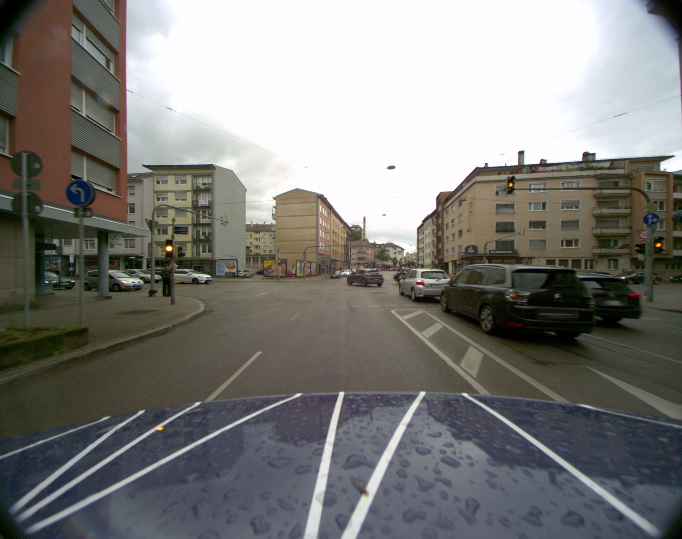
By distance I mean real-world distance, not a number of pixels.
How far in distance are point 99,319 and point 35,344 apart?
384cm

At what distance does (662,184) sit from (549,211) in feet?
49.7

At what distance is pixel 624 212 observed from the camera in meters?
33.9

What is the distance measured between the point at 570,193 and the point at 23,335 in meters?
51.6

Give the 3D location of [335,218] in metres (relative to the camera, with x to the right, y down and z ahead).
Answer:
(-1.92, -15.42, 69.28)

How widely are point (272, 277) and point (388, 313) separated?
32.3 meters

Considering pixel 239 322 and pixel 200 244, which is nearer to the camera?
pixel 239 322

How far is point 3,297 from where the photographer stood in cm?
764

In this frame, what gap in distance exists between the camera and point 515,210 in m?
36.1

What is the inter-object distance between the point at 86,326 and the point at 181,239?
124ft

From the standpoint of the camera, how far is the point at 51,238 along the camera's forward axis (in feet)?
41.3

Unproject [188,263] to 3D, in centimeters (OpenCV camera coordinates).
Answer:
(-2520, -149, 3925)

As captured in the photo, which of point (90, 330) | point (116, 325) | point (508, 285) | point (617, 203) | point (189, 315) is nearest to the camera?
point (508, 285)

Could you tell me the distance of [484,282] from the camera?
5925mm

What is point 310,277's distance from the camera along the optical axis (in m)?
44.8

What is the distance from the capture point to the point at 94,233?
10.8 m

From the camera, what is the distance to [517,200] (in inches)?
1418

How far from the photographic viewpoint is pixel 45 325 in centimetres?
687

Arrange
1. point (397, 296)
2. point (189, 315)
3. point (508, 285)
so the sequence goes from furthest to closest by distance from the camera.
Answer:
point (397, 296) > point (189, 315) > point (508, 285)

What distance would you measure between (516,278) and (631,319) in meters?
3.56

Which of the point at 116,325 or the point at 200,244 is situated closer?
the point at 116,325

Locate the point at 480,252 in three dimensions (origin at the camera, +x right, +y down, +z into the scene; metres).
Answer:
(21.31, -3.06, 36.81)

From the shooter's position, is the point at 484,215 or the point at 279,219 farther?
the point at 279,219
